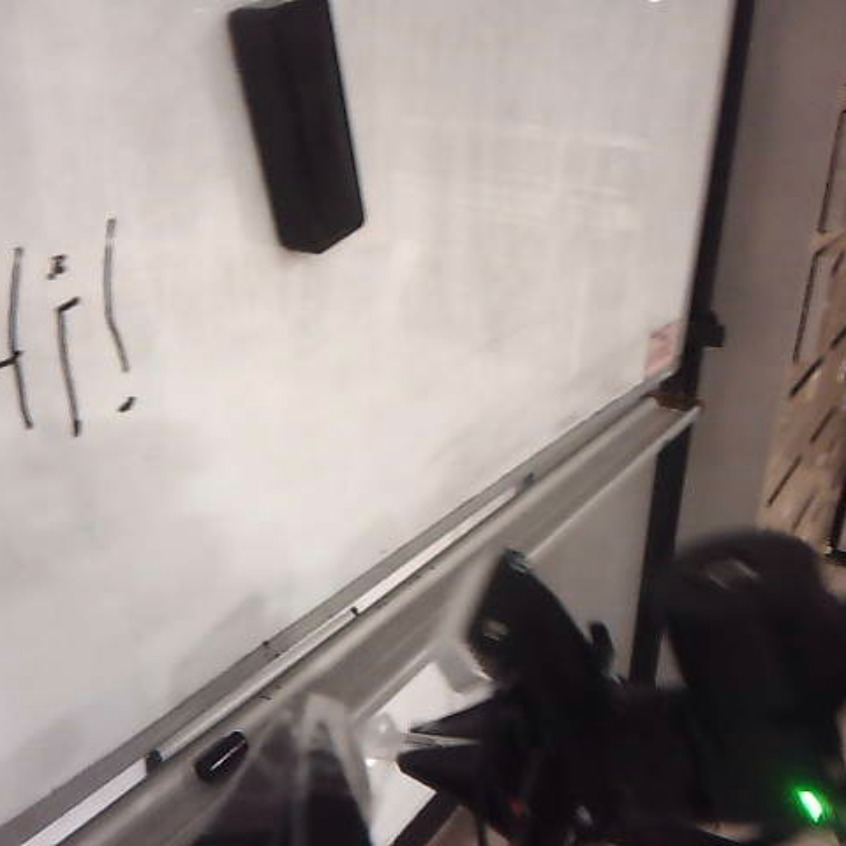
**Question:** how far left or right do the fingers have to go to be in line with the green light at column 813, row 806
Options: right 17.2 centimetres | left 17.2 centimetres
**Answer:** right 17.2 centimetres

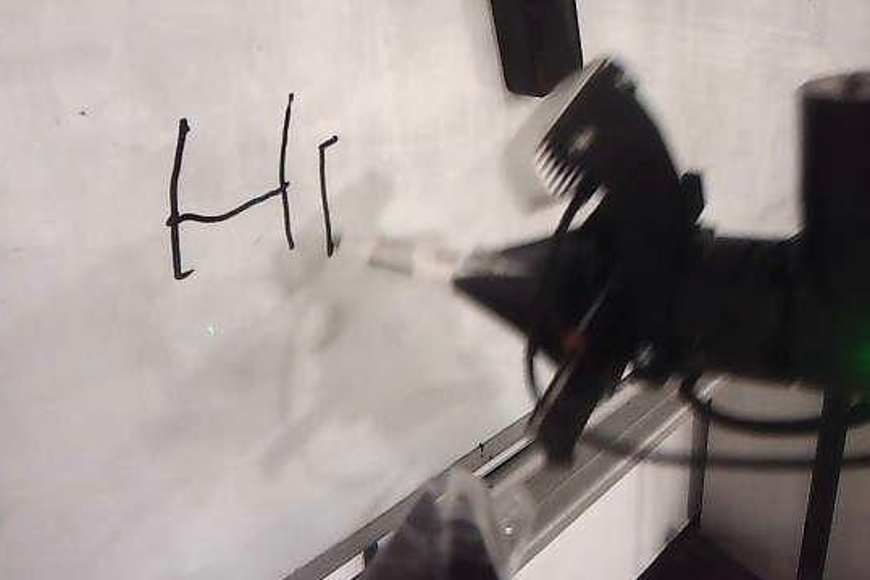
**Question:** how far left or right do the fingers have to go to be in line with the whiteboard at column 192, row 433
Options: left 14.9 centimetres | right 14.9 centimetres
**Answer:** left 14.9 centimetres

